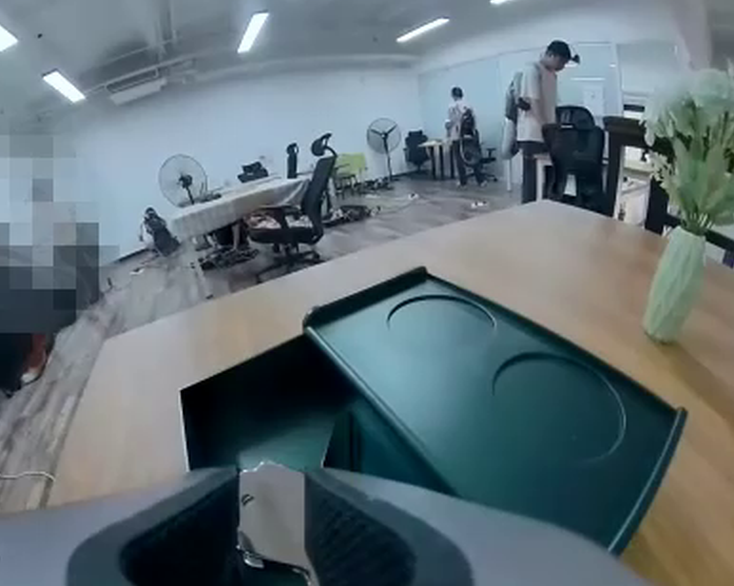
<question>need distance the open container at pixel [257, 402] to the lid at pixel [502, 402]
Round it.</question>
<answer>They're about 19 cm apart.</answer>
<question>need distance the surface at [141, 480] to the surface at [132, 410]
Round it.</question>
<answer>They're about 11 cm apart.</answer>
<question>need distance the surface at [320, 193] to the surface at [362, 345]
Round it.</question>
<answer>They're about 221 cm apart.</answer>
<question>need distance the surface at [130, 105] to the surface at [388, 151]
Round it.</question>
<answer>They're about 488 cm apart.</answer>
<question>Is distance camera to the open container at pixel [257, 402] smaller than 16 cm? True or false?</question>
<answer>false</answer>
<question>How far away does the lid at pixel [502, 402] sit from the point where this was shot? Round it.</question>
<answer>Depth: 16 cm.</answer>
